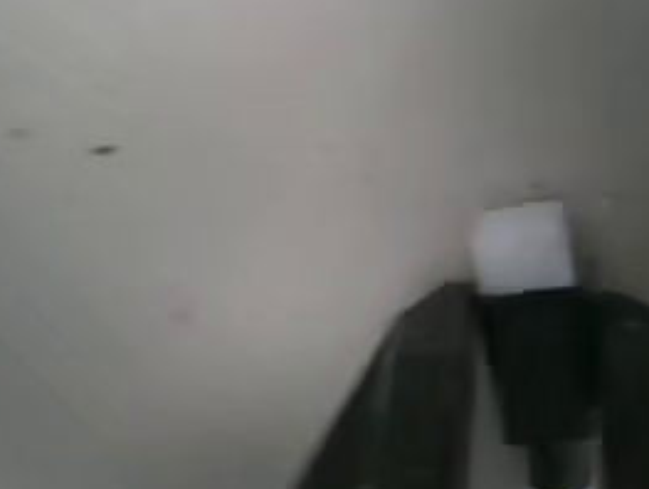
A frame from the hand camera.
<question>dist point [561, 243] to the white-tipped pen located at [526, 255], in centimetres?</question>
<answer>0.4 centimetres</answer>
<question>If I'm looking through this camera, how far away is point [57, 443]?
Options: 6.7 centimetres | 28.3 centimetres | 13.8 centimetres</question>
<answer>13.8 centimetres</answer>
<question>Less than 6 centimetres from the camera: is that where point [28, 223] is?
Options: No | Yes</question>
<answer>No</answer>
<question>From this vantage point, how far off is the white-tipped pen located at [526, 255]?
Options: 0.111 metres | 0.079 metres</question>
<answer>0.111 metres</answer>
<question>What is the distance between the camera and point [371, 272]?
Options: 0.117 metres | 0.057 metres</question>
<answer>0.117 metres</answer>
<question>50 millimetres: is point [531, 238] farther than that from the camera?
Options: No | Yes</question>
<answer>Yes</answer>
